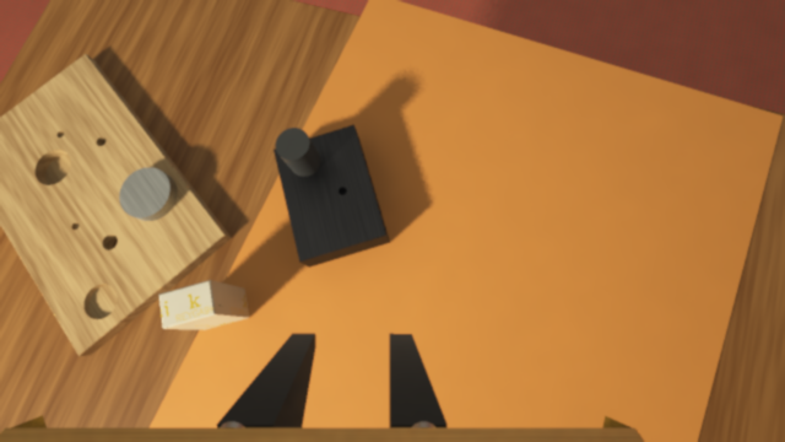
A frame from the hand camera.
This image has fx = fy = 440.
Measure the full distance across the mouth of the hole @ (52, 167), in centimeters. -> 2.9
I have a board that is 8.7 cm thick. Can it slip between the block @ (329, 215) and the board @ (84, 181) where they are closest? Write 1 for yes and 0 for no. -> 0
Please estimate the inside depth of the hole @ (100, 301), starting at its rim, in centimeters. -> 0.5
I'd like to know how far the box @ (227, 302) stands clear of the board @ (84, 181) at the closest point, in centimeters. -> 2.3
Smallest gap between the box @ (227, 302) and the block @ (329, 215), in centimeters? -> 4.8
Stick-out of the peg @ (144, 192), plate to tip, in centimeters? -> 1.0
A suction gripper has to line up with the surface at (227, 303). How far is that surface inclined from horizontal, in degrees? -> 90
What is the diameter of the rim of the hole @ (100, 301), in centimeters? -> 2.4
